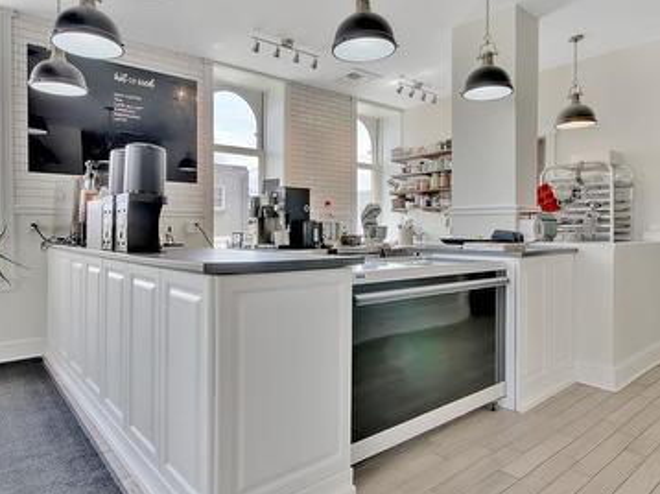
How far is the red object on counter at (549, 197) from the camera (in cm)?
429.3
